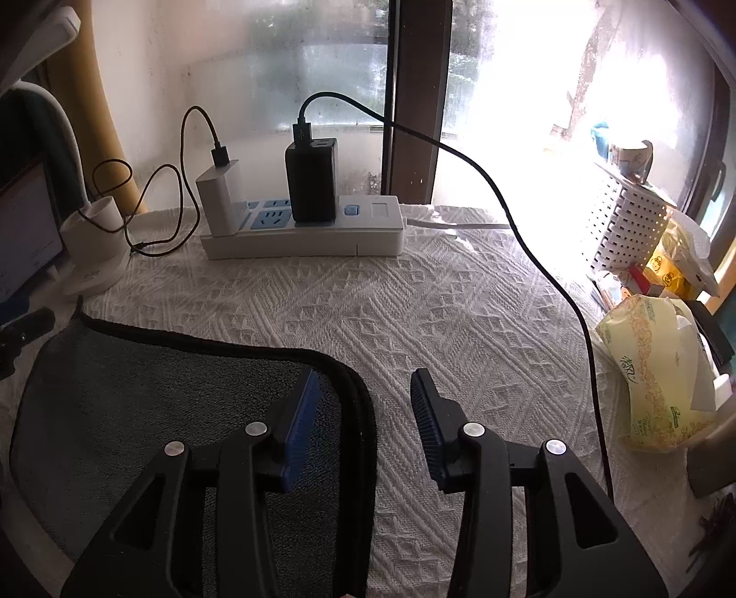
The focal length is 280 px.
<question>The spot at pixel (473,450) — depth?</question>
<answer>2.8 inches</answer>
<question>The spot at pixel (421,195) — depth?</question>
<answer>15.5 inches</answer>
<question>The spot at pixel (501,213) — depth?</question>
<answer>12.1 inches</answer>
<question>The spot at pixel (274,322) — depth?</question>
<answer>7.6 inches</answer>
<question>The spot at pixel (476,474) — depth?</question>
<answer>2.4 inches</answer>
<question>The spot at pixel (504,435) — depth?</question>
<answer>5.3 inches</answer>
